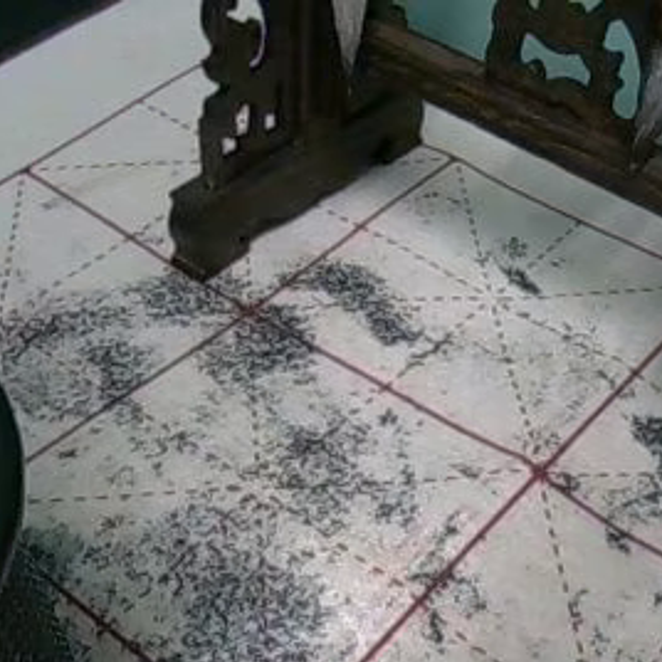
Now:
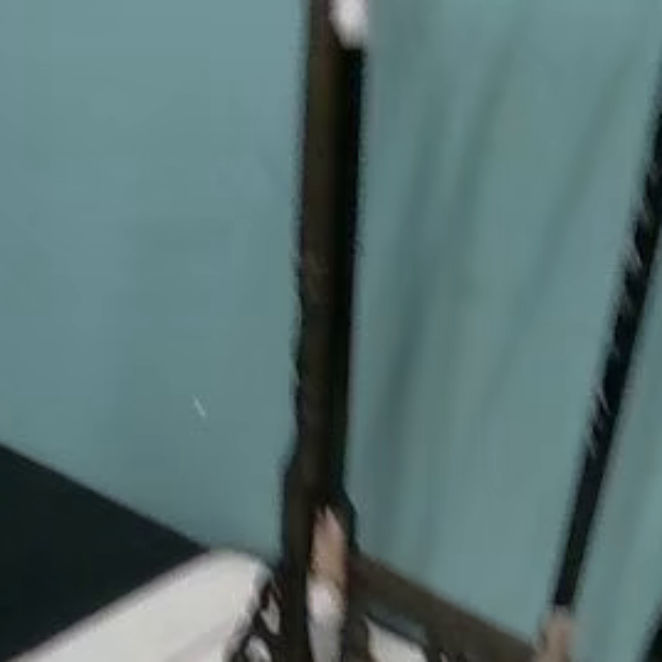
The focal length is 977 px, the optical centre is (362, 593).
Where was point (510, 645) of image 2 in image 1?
out of view
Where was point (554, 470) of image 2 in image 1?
out of view
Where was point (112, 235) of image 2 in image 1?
out of view
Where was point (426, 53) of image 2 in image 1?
out of view
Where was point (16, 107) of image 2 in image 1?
out of view
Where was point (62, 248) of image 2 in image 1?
out of view
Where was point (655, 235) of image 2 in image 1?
out of view
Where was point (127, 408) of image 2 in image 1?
out of view
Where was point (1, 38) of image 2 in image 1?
out of view
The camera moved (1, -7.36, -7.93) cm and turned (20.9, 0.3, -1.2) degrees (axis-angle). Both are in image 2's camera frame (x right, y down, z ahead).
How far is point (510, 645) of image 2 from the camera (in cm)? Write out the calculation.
Same point in image 1: out of view, so can't triangulate
Estimated depth ~ 30.9 cm
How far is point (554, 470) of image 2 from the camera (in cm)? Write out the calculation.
Same point in image 1: out of view, so can't triangulate
Estimated depth ~ 39.5 cm
